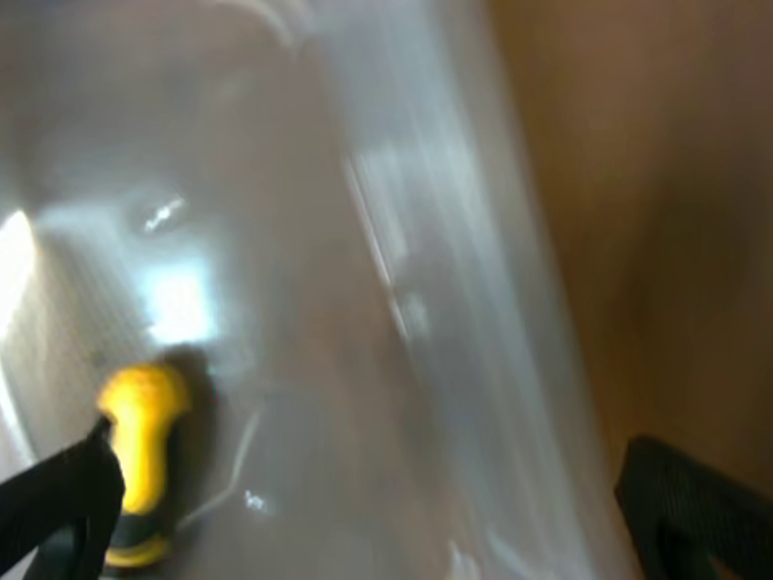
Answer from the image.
left or right to line up w/ the yellow handle? Tell me briefly. From what I can see, left.
With 10 centimeters more along my pointing direction, would I still be short of the yellow handle? No.
